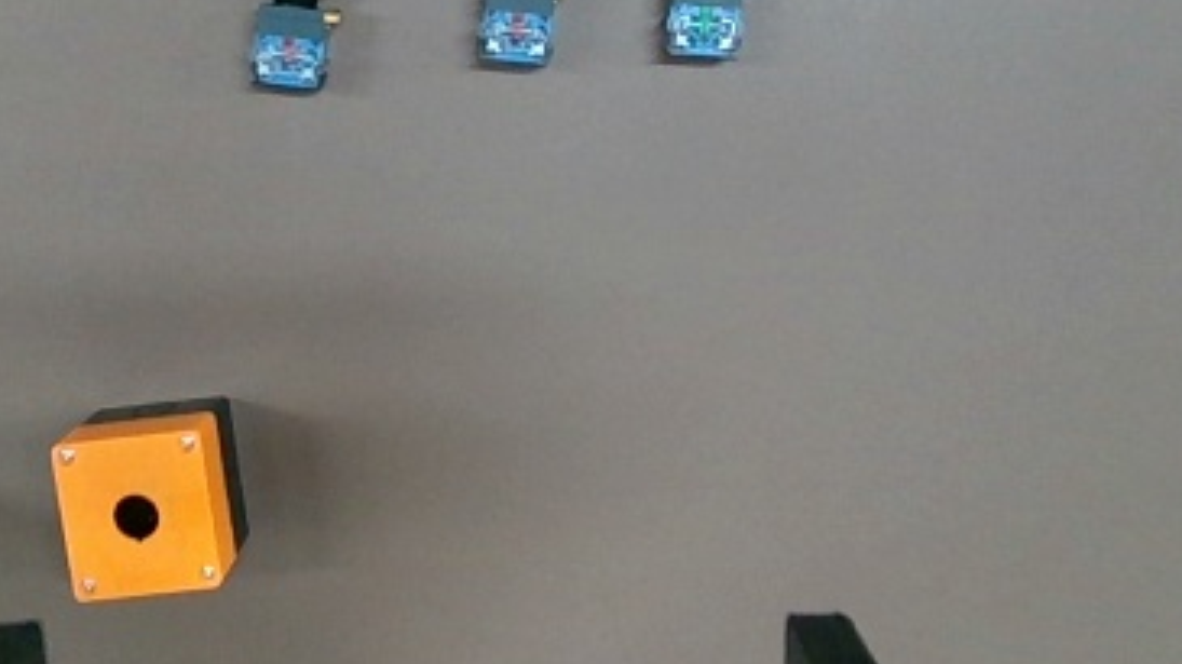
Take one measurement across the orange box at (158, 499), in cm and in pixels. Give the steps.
Actual span ≈ 8.5 cm
Edges: (61, 511), (241, 489)
Span in the image = √((241 - 61)² + (511 - 489)²) = 181 px
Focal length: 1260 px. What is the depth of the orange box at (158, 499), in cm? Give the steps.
Depth = focal length × actual span / span in the image = 1260 × 8.5 / 181 = 59.2 cm
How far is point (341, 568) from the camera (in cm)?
65.7
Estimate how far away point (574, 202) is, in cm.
63.7
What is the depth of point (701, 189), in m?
0.635
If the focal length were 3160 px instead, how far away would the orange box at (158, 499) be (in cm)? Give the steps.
Depth = focal length × actual span / span in the image = 3160 × 8.5 / 181 = 148.4 cm
